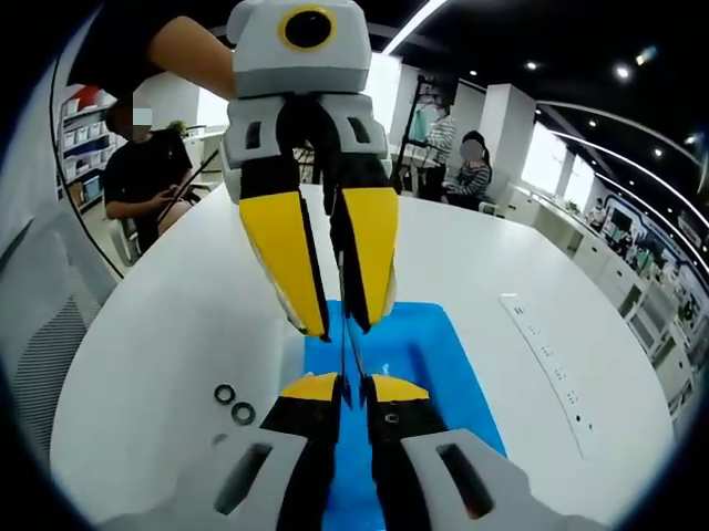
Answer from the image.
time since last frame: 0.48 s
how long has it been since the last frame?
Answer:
it's been 0.48 s since the last frame.
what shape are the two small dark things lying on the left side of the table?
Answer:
they're round rings with a hole in the middle.
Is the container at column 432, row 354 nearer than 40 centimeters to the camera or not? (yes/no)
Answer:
Yes.
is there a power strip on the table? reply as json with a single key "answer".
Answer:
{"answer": "yes"}
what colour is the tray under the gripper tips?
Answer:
bright blue
